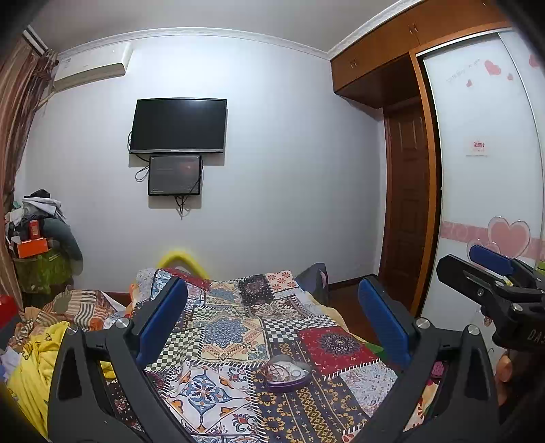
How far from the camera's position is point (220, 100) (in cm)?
138.0

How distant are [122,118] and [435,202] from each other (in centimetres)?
224.1

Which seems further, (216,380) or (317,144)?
(317,144)

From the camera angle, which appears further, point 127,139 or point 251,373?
point 127,139

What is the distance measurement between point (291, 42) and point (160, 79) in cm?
129.8

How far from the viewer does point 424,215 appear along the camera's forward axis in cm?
157.4

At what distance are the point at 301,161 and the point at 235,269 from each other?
1057mm

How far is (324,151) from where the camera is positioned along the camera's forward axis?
181.3cm

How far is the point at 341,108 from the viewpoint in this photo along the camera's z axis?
183.6 cm

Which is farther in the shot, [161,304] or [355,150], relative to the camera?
[355,150]

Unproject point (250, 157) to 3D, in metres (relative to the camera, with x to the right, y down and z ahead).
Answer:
(-0.180, -0.484, 1.587)

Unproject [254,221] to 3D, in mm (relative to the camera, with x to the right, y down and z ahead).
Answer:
(-144, 17, 1655)

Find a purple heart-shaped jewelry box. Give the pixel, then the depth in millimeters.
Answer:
[288,372], 358 millimeters

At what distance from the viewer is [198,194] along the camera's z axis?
4.679ft

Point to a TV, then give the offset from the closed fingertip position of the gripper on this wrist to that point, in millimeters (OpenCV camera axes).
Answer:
[179, 125], offset (-678, -710, 1169)

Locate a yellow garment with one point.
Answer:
(30, 371)

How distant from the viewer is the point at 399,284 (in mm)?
1843

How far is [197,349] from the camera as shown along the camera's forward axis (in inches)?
16.36

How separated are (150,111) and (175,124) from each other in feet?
0.798

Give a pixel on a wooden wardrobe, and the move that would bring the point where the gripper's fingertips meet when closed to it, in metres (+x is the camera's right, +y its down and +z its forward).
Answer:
[405, 190], offset (1.327, -0.324, 1.666)

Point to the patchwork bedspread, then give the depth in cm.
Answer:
(235,340), 47.1 cm

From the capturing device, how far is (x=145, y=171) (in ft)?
4.321

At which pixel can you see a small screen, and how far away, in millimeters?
(174, 174), 1337 millimeters
